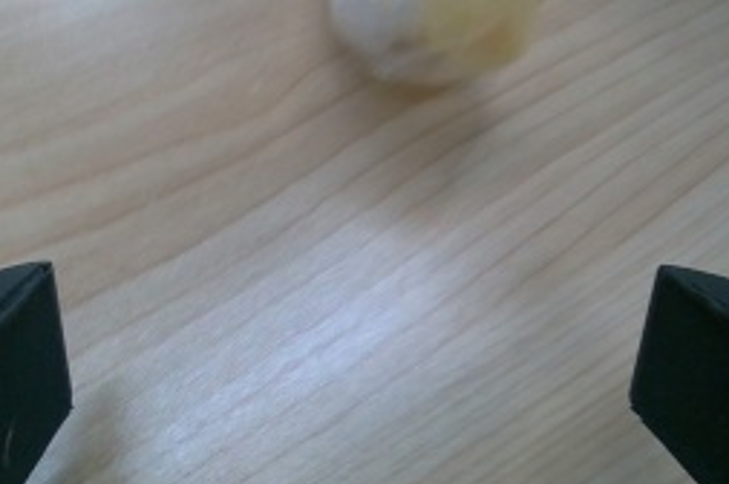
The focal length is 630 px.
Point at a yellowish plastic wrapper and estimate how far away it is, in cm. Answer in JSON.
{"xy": [430, 10], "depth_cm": 11.7}
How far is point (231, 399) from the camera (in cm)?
11.2
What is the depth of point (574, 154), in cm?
14.2
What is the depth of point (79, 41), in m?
0.146
